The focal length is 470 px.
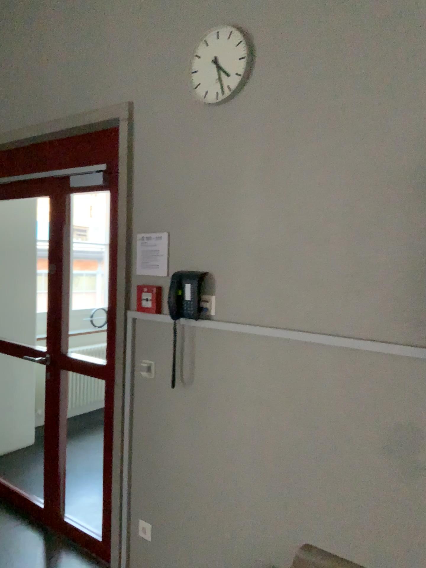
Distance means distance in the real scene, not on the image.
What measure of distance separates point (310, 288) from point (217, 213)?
545 mm

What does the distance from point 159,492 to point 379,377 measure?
1.28 meters

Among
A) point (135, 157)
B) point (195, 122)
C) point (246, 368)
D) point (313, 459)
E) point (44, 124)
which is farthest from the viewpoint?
point (44, 124)

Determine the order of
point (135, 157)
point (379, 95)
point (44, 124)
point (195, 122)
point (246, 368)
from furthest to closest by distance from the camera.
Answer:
point (44, 124) → point (135, 157) → point (195, 122) → point (246, 368) → point (379, 95)

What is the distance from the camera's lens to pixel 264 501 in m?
1.95

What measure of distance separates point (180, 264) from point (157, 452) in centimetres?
93

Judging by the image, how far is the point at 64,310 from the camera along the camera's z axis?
9.57 feet

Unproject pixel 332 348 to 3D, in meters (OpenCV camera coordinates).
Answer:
(0.45, 0.26, 1.76)

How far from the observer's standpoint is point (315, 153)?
1786 millimetres

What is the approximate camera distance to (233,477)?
6.71 ft

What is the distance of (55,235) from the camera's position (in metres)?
2.89

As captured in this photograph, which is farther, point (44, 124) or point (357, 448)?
point (44, 124)

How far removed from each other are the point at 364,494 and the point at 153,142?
5.80ft

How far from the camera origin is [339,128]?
172 centimetres

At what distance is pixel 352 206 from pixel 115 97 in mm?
1428

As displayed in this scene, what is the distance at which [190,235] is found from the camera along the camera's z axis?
2170 millimetres

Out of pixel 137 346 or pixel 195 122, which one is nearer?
pixel 195 122

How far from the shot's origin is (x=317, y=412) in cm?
180

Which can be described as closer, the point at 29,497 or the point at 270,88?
the point at 270,88

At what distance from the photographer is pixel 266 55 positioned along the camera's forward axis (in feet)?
6.26

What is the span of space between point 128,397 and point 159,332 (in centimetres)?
42

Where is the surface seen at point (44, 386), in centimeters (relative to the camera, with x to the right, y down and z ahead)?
(-104, 67, 294)

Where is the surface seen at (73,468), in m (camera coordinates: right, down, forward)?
(-1.09, 1.50, 3.74)
